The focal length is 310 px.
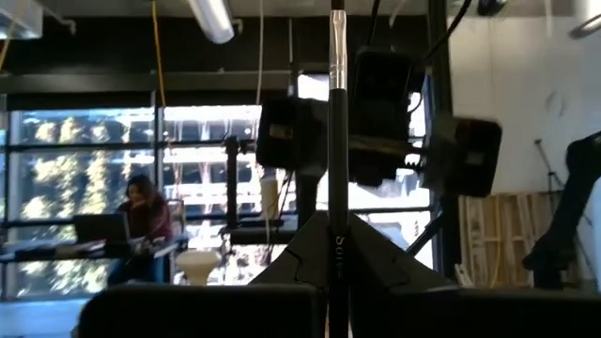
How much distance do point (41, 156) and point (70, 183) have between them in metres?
0.431

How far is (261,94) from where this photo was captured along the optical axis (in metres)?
3.224

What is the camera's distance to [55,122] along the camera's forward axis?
3228mm

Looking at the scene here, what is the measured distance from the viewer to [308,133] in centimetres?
23.2

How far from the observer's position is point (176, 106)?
3.274 m

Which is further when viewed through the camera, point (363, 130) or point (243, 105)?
point (243, 105)

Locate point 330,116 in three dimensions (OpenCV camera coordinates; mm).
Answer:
(9, -18, 97)

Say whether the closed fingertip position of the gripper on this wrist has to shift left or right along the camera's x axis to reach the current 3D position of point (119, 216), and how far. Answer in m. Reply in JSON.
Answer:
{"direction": "left", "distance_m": 1.233}

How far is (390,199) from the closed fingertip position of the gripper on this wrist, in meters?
3.608

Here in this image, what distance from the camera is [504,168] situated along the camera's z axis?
10.326 feet

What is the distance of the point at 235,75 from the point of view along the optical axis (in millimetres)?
3206

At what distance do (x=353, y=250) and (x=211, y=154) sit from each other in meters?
3.354

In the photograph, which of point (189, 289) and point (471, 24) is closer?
point (189, 289)

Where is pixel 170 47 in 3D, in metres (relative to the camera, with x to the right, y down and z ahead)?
(-1.399, -1.313, 3.177)

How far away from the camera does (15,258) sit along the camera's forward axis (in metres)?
1.810

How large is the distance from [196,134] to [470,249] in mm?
3223

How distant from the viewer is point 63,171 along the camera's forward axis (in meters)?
3.219

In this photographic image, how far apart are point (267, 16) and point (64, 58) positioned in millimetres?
2177

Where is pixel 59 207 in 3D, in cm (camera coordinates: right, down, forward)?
(-258.6, 38.1, 318.9)

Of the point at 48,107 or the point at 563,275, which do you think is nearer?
the point at 563,275

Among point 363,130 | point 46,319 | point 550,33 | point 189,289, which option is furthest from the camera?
point 550,33

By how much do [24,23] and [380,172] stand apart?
3828 millimetres

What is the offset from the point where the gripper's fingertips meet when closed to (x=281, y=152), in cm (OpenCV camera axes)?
(-2.8, -3.5, 14.2)

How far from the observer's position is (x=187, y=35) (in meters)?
3.182

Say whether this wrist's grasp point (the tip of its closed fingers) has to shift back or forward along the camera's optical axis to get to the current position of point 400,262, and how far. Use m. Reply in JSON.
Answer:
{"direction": "back", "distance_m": 0.041}

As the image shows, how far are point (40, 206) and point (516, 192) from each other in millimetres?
5006

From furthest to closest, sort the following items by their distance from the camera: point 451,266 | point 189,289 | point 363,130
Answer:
point 451,266, point 363,130, point 189,289
